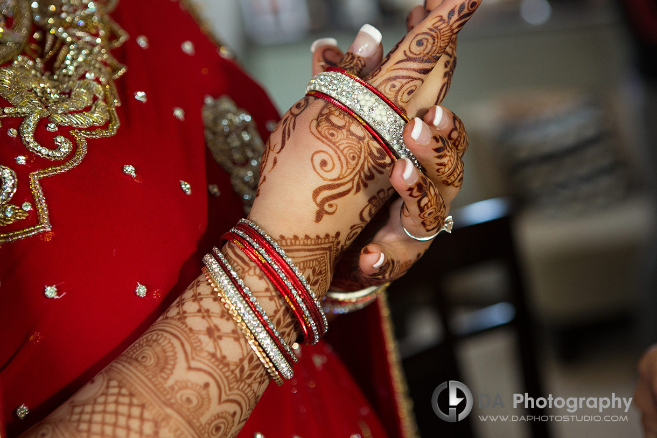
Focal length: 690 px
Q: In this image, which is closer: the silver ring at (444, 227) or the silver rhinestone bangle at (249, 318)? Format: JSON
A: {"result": "silver rhinestone bangle"}
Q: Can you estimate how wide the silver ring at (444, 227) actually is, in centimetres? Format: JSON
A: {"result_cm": 2.2}
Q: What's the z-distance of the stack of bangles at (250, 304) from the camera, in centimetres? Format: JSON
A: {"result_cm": 28.0}
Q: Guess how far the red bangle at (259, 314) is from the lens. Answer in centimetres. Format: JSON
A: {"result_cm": 28.0}
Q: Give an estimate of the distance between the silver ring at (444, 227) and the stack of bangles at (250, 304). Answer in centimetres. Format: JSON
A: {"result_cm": 10.8}
